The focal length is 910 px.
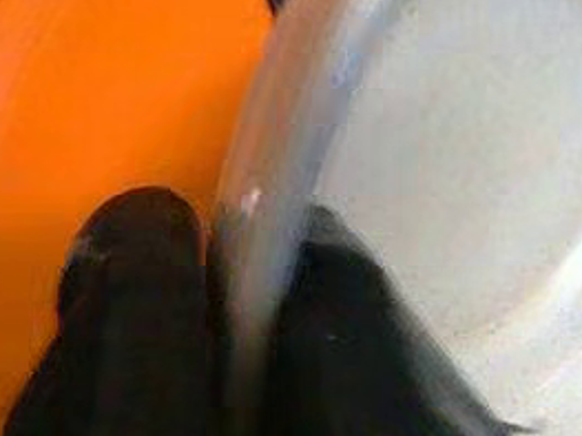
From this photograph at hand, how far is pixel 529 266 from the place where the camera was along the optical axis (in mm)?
157

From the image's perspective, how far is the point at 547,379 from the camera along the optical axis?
0.164 metres

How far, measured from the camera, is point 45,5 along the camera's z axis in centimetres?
21.3

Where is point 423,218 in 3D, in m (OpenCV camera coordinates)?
(0.019, 0.000, 0.138)

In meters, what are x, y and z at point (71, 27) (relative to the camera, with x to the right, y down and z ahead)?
(-0.052, -0.045, 0.206)

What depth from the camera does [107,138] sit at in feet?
0.664

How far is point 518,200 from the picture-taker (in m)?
0.148

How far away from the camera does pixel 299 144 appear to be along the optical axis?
0.066 meters

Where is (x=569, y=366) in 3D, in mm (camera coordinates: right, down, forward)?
(47, 25, 165)

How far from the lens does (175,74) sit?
0.703ft

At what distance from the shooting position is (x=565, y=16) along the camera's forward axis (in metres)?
0.134

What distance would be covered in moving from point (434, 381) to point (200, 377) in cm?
1.7

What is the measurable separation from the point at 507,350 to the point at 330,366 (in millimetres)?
101

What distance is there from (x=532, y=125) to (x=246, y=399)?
3.29 inches

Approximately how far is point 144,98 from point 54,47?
2.5 cm

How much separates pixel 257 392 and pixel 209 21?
16.0 cm

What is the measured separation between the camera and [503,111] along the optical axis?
137 millimetres
